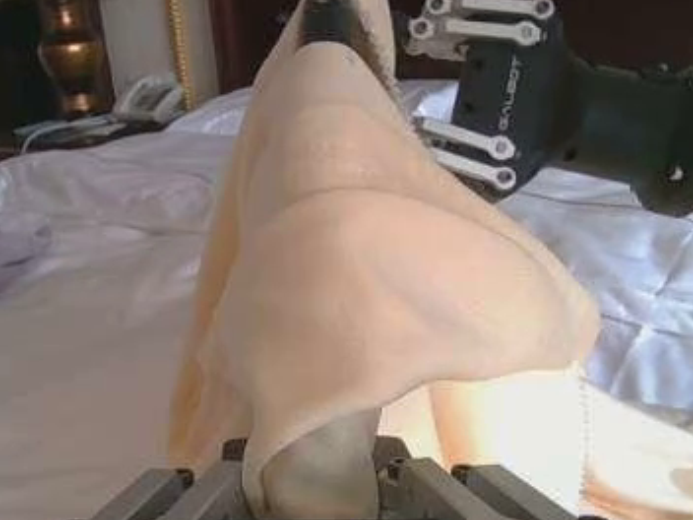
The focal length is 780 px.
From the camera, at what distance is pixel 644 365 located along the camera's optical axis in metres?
0.724

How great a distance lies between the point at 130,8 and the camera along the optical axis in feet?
8.605

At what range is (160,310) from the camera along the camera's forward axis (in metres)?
0.917

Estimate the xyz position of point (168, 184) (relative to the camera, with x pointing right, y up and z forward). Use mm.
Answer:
(-308, 130, 1317)

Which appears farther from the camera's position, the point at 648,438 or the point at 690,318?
the point at 690,318

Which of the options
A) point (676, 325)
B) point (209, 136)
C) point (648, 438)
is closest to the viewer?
point (648, 438)

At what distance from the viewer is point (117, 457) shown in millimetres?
647

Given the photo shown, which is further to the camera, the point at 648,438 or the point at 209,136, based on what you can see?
the point at 209,136

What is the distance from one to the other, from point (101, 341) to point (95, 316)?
0.076m

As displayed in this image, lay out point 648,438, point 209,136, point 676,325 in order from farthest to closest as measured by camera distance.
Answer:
1. point 209,136
2. point 676,325
3. point 648,438

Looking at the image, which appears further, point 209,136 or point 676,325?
point 209,136

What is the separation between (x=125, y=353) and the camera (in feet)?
2.676

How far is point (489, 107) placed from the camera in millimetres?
360

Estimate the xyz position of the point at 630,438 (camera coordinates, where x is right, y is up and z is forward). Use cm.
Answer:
(18.9, -12.0, 53.6)

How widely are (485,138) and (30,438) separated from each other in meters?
0.510

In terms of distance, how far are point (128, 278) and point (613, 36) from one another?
126.7cm

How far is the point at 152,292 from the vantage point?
966 mm

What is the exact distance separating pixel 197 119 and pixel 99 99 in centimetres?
77.0

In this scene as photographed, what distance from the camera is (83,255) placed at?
1.149m

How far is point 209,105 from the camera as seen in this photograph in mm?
2055

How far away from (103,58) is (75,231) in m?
1.722

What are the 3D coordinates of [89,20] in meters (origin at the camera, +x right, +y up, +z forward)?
(-0.900, 0.839, 2.652)

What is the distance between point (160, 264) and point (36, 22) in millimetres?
2846
